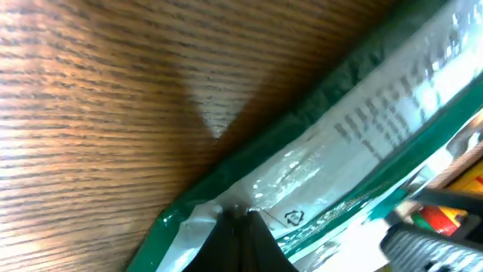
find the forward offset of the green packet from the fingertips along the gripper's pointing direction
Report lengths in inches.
It's 0.3 in.

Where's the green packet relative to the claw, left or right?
right

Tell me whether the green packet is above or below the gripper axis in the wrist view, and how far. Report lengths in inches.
Estimate: 0.9 in up.

